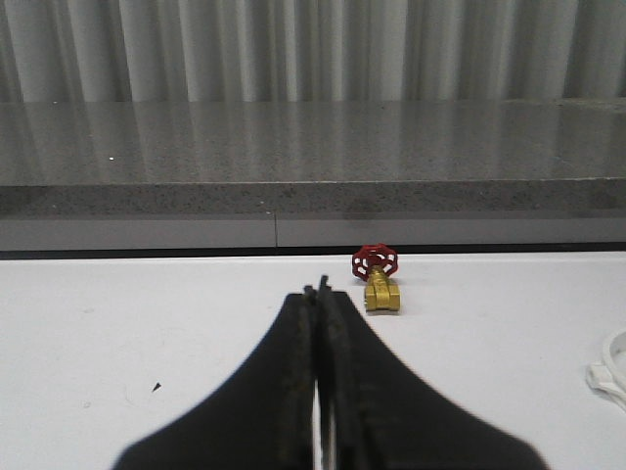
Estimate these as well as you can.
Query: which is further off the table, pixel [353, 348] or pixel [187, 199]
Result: Pixel [353, 348]
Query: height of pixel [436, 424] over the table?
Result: 22.0 cm
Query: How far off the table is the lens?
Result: 27.1 cm
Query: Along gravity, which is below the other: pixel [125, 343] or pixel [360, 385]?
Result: Pixel [125, 343]
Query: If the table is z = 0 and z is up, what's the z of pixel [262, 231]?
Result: 3.1 cm
